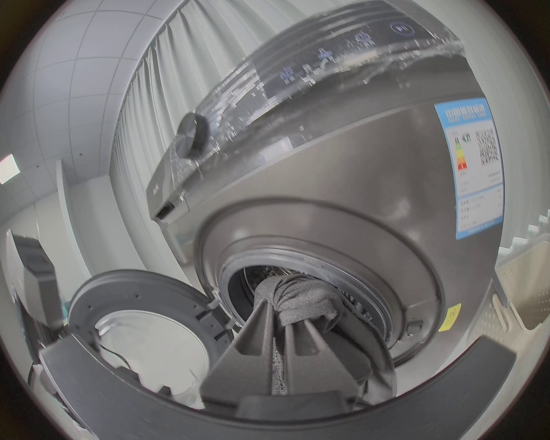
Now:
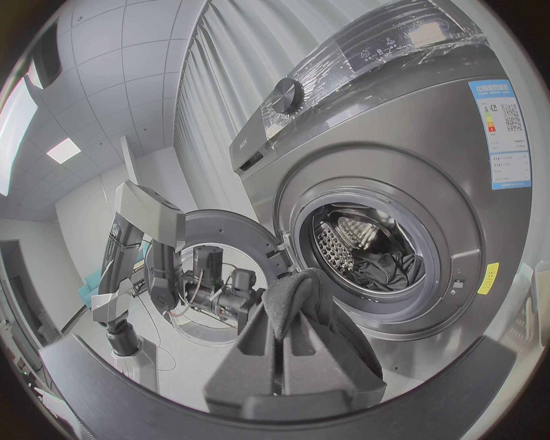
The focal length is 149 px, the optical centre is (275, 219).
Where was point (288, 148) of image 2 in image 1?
[197, 200]
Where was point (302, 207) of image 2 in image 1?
[224, 267]
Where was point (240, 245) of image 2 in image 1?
[162, 310]
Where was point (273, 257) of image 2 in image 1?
[204, 318]
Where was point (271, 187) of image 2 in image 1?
[189, 242]
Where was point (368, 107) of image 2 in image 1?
[286, 150]
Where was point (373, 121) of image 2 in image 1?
[292, 168]
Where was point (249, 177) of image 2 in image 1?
[167, 227]
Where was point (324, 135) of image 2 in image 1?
[233, 188]
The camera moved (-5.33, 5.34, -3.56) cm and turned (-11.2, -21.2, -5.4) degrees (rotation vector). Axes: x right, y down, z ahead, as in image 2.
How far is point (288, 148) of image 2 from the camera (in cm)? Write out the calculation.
In image 1: (197, 200)
Lens distortion: too large to triangulate
Depth ~ 25.8 cm
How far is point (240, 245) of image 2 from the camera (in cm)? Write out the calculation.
In image 1: (162, 310)
Lens distortion: too large to triangulate
Depth ~ 38.1 cm
